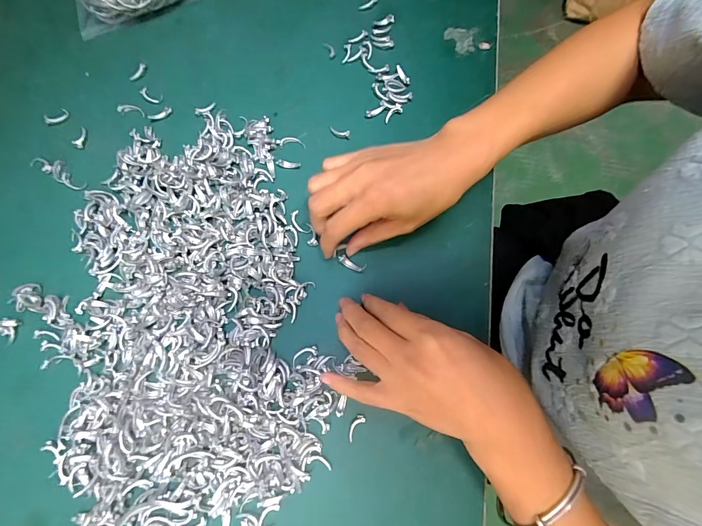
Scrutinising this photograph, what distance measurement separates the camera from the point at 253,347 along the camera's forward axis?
0.288 meters

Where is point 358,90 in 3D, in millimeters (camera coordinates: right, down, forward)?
(7, -164, 352)

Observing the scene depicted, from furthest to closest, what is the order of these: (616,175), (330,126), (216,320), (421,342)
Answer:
(616,175) > (330,126) > (216,320) > (421,342)

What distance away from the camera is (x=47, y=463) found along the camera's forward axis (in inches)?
10.62

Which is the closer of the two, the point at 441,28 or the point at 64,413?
the point at 64,413

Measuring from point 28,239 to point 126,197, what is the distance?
0.090 m

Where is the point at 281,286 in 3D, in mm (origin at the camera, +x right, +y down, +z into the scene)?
(-56, 19, 296)

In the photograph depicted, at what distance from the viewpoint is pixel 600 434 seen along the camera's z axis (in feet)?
0.758

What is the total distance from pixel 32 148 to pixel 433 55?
38.8 cm

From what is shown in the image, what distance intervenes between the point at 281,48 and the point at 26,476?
1.381 ft

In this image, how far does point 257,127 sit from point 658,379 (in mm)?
339

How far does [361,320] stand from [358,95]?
0.721 ft

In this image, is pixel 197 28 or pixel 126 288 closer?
pixel 126 288

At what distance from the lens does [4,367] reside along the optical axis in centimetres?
29.0

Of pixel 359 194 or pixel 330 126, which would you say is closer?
pixel 359 194

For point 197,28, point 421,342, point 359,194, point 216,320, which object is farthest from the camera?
point 197,28

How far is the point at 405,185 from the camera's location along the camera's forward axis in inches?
10.02

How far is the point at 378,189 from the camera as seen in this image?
0.828 ft

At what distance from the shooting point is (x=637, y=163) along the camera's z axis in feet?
3.672

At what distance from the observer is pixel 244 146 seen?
340 millimetres

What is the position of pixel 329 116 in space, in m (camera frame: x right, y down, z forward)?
(-0.020, -0.137, 0.345)

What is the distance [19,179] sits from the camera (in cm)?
33.5

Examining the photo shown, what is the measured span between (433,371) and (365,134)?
221 millimetres
